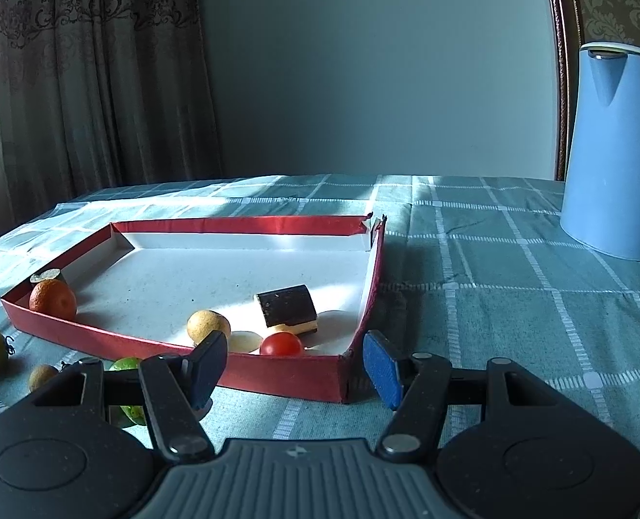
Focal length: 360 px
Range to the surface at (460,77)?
35.3 in
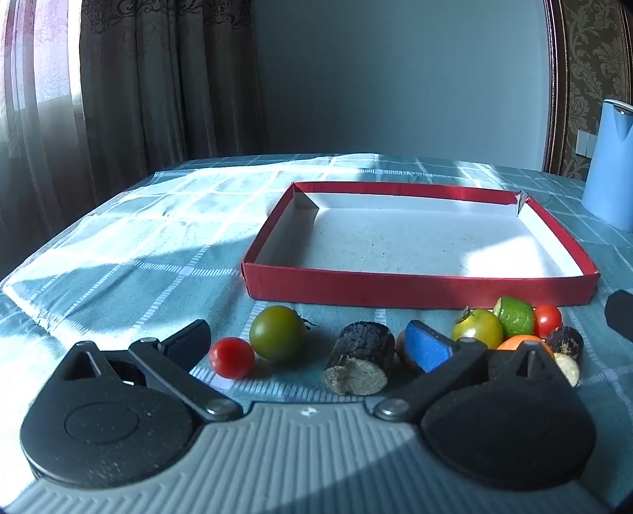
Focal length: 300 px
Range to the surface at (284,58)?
43.5 in
